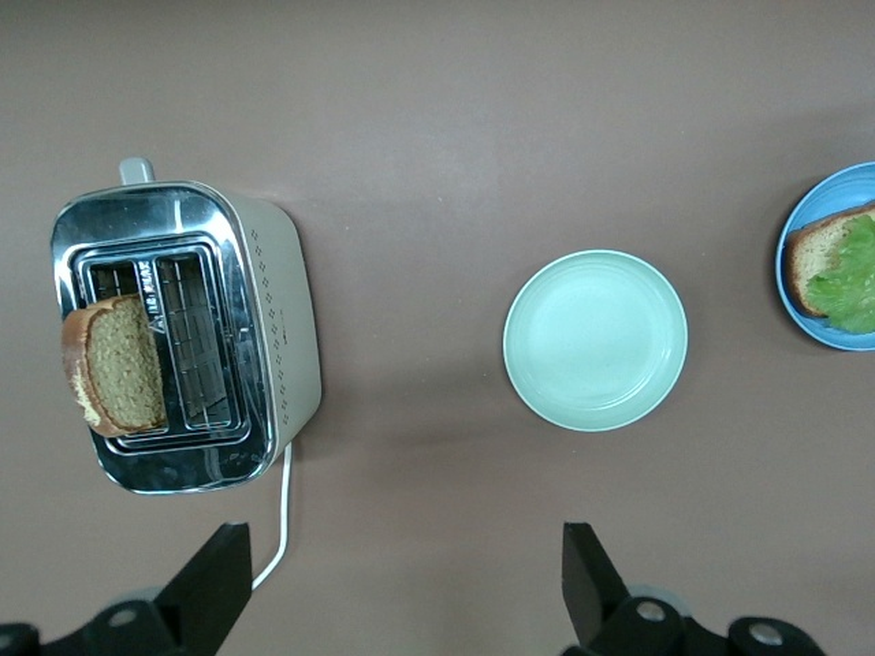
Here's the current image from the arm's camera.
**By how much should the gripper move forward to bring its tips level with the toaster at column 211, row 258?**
~0.248 m

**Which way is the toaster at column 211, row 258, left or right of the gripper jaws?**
Left

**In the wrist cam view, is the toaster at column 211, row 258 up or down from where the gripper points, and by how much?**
0.098 m up

